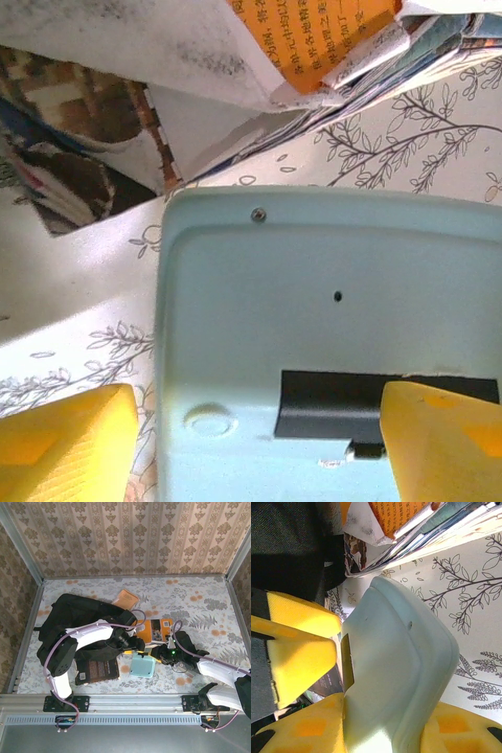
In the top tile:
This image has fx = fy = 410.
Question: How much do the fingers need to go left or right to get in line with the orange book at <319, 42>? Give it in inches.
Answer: 0.5 inches to the right

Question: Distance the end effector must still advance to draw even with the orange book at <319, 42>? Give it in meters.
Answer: 0.039 meters

